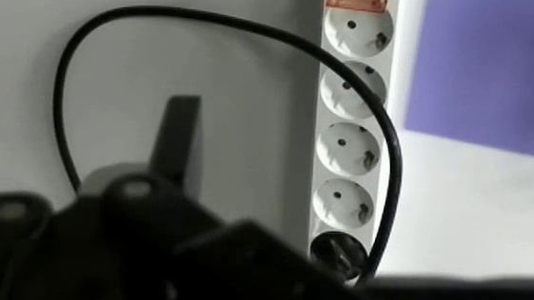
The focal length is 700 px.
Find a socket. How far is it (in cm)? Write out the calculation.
Pixel: (349, 150)
Edges: (317, 145), (380, 155)
Size in the image = sqrt((380 - 317)^2 + (155 - 145)^2) = 64 px
Real size ≈ 4.2 cm
Depth = focal length * real size / size in the image = 700 * 4.2 / 64 = 45.9 cm
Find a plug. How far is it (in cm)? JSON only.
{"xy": [337, 254], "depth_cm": 49.5}
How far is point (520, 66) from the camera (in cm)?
43.4
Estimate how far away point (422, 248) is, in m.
0.51
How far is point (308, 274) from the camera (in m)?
0.09
